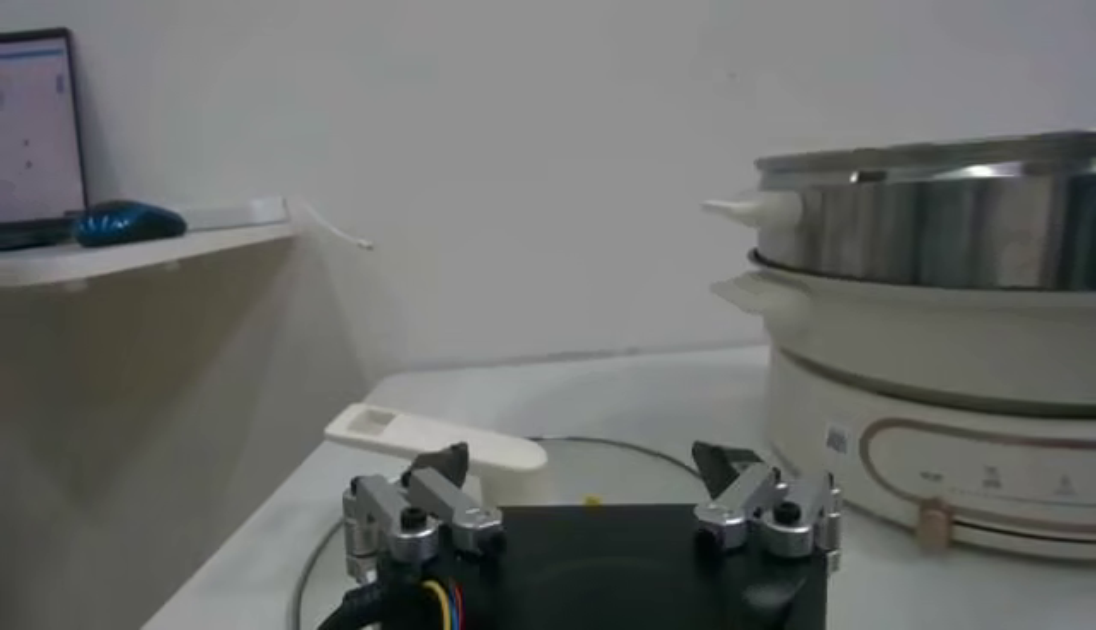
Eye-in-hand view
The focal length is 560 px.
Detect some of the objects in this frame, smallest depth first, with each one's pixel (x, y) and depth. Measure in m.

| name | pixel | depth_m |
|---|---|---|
| stainless steel steamer pot | [1009, 213] | 0.265 |
| white electric cooker | [929, 310] | 0.293 |
| blue computer mouse | [112, 221] | 0.514 |
| laptop | [41, 165] | 0.726 |

